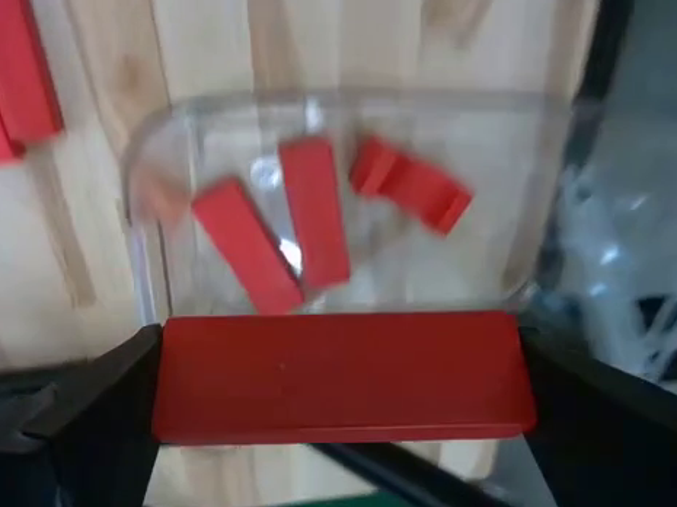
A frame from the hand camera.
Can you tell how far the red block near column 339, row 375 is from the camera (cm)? 9
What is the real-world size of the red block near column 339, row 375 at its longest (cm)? 7
